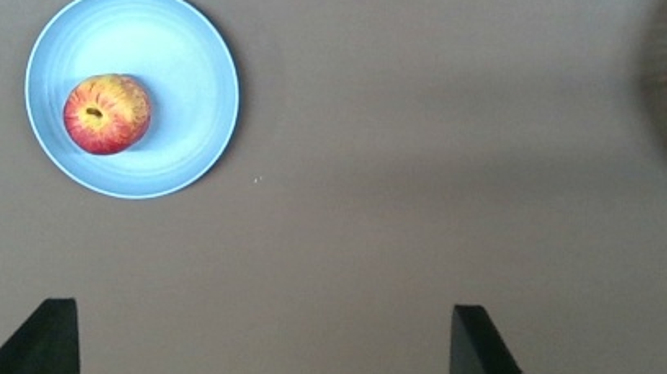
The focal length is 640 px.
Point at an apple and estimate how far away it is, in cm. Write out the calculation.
Location: (107, 106)
Endpoints: (64, 114), (149, 114)
Apparent size = 149 − 64 = 85 px
Physical size ≈ 7.2 cm
Distance = focal length × physical size ÷ apparent size = 640 × 7.2 ÷ 85 = 54.2 cm
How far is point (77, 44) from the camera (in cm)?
59.8
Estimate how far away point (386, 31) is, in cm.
60.3
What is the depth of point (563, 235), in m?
0.630
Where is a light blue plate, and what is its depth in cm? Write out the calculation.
Location: (134, 30)
Endpoints: (25, 93), (237, 93)
Apparent size = 237 − 25 = 212 px
Physical size ≈ 19.8 cm
Distance = focal length × physical size ÷ apparent size = 640 × 19.8 ÷ 212 = 59.8 cm
